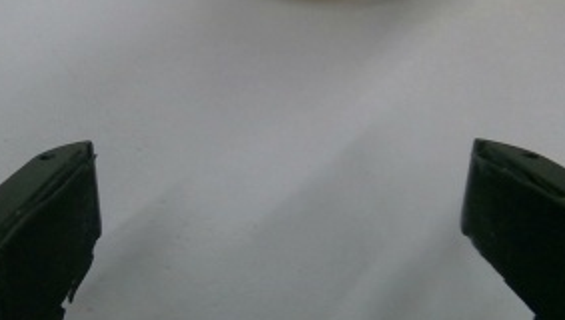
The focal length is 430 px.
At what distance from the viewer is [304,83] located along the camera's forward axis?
0.481ft

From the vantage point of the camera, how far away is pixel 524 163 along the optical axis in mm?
83

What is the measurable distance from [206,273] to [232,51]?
0.08m

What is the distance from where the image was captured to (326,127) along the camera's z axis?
0.14 m

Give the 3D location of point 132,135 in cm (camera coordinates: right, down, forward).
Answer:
(-4.6, -0.8, 13.0)

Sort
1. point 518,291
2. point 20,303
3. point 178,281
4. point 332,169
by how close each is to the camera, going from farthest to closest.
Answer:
point 332,169 → point 178,281 → point 518,291 → point 20,303

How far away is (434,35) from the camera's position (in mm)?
163

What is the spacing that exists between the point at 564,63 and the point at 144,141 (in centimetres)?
15.0

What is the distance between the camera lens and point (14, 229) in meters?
0.06

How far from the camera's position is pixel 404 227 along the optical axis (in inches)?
5.06

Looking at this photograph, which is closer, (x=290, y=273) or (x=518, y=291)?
(x=518, y=291)

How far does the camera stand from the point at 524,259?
3.26 inches

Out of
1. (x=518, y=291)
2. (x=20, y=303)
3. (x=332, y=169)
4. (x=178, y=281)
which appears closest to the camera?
(x=20, y=303)

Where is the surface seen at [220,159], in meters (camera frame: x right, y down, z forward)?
(-0.019, 0.000, 0.130)

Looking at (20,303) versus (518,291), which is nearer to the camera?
(20,303)

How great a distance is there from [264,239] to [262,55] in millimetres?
65

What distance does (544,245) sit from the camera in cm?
7.8

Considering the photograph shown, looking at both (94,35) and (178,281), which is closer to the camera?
(178,281)

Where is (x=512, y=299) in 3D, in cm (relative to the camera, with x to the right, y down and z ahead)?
(6.0, 3.7, 12.3)

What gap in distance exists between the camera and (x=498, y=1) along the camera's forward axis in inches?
6.91

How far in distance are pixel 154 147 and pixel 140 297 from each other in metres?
0.04

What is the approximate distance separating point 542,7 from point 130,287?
18.0cm
